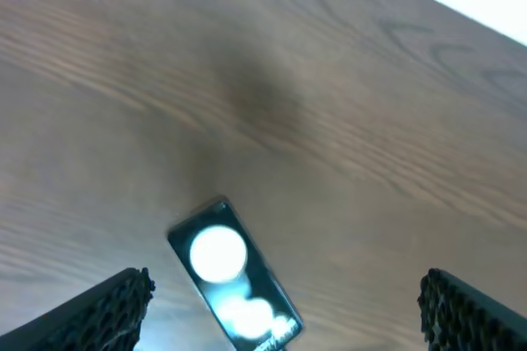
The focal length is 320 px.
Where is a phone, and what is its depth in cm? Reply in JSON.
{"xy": [255, 312], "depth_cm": 32.4}
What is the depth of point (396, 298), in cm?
38.1
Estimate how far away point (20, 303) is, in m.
0.272
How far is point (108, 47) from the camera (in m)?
0.344
